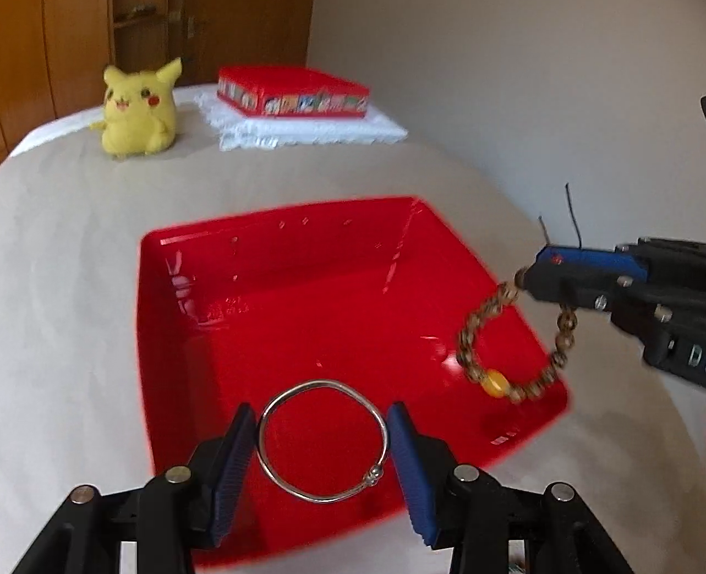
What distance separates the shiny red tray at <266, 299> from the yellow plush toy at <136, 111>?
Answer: 0.36 m
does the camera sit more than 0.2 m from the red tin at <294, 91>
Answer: yep
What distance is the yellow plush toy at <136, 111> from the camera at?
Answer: 0.36 m
